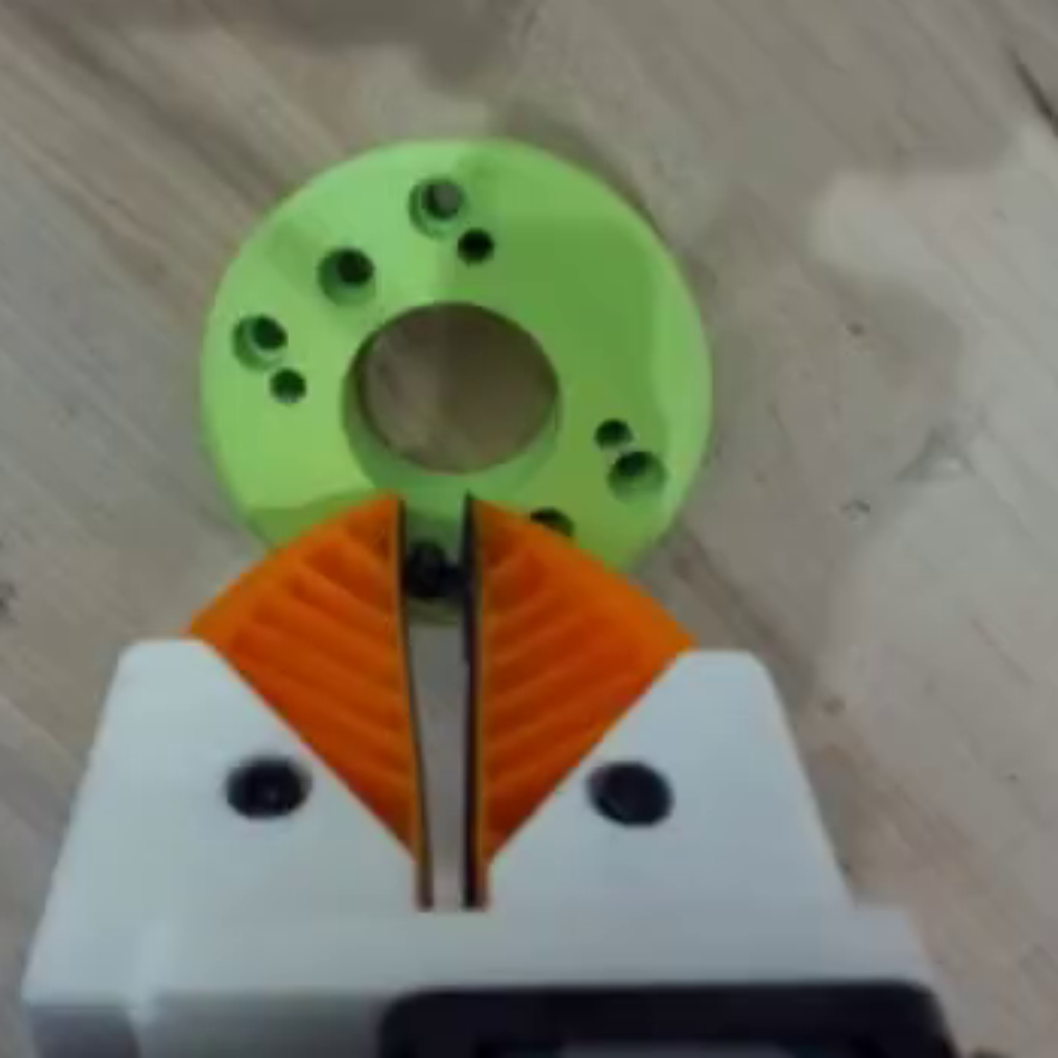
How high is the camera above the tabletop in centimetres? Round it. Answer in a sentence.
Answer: It's 20 cm up.
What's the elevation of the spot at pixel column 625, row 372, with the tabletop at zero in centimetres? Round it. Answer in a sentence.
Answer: Its height is 2 cm.
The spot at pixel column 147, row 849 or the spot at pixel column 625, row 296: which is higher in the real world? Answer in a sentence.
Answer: The spot at pixel column 147, row 849 is higher.
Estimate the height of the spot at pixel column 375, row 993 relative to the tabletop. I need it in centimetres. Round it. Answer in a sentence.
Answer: It's 14 cm up.
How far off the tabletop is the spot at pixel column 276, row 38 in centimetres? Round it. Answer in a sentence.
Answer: Its height is 0 cm.
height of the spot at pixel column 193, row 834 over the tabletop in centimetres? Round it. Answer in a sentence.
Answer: It's 12 cm up.
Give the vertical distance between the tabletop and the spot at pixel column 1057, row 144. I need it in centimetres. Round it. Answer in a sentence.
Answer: It's 0 cm up.
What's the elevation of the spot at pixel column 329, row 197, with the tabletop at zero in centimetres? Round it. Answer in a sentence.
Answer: It's 2 cm up.
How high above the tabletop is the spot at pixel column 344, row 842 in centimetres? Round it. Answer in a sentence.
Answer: It's 12 cm up.
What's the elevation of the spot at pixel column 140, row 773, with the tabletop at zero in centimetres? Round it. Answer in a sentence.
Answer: Its height is 12 cm.
